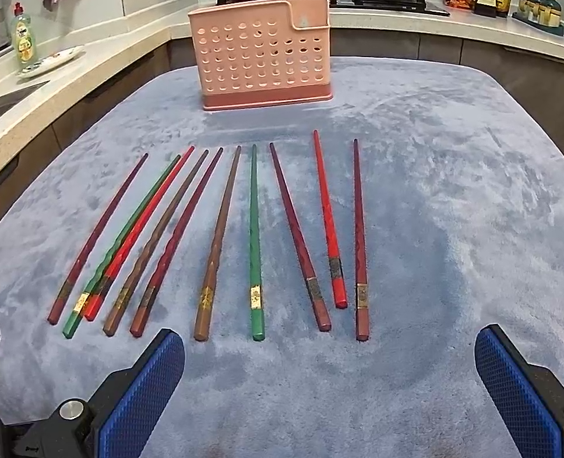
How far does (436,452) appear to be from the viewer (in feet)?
0.477

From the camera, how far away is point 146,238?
29.9 cm

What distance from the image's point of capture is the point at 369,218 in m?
0.283

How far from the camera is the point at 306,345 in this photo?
0.678 feet

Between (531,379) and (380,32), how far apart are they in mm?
933

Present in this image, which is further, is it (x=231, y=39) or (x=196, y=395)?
(x=231, y=39)

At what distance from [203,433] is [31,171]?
20.40 inches

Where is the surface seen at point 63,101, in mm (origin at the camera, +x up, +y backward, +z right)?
(217, -517, -386)

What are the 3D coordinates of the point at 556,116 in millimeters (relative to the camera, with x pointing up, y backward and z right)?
(363, -847, 841)

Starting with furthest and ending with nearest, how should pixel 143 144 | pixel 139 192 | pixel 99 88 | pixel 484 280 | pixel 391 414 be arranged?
pixel 99 88, pixel 143 144, pixel 139 192, pixel 484 280, pixel 391 414

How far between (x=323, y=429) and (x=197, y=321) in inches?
4.07

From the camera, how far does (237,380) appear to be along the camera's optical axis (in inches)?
7.63

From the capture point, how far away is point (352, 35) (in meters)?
0.824

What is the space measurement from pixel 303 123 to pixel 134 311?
0.291 meters

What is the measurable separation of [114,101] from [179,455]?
0.724 metres

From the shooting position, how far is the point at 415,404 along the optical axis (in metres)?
0.168

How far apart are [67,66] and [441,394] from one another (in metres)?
0.887

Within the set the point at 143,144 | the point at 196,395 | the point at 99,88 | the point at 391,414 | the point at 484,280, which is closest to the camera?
the point at 391,414

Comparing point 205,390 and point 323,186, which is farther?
point 323,186

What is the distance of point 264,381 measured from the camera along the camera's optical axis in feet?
0.629

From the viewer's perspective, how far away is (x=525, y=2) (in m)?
0.942

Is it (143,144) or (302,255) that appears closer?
(302,255)

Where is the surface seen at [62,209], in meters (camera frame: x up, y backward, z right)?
(0.022, -0.349, -0.247)
